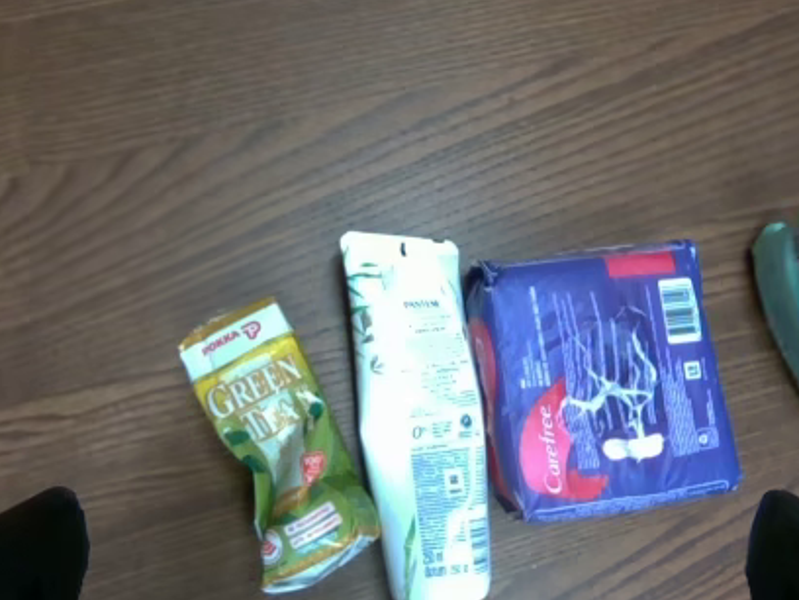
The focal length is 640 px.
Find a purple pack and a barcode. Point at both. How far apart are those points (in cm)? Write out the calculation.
Purple pack: at (611, 444), depth: about 30.6 cm
Barcode: at (682, 316), depth: about 31.9 cm
Offset in the image plane: about 7.3 cm
Depth offset = 31.9 - 30.6 = 1.3 cm
Straight-line distance = sqrt(offset in the image plane^2 + depth offset^2) = sqrt(7.3^2 + 1.3^2) = 7.4 cm
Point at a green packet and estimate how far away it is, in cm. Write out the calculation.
Position in the image: (316, 520)
Opposite edges: (235, 313), (328, 573)
Apparent size = sqrt((328 - 235)^2 + (573 - 313)^2) = 276 px
Physical size: about 12.8 cm
Distance from the camera = focal length * physical size / apparent size = 640 * 12.8 / 276 = 29.7 cm
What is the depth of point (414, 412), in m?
0.318
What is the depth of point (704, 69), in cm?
40.7
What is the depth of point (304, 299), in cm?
35.5
